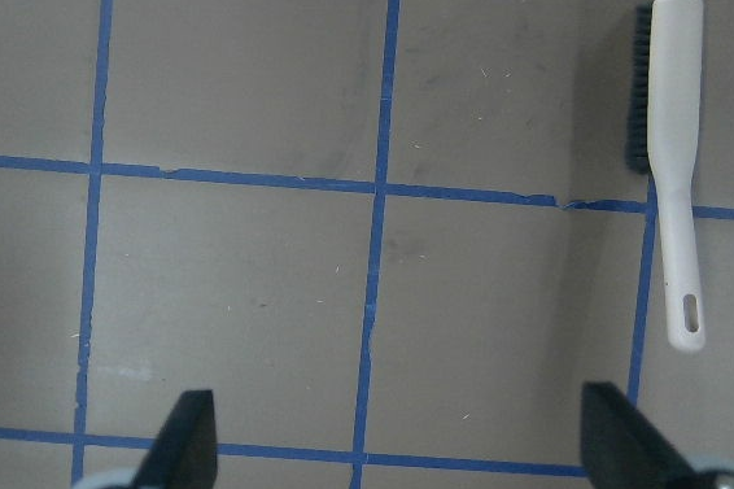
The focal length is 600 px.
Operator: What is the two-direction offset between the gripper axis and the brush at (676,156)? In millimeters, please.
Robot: Shift 238 mm right and 47 mm up.
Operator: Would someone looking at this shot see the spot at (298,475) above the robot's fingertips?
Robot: No.
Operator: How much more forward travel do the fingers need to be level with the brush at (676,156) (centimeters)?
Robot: About 31.4 cm, forward only.
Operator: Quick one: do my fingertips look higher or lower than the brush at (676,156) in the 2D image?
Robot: In the 2D image, the fingertips appear lower than the brush at (676,156).
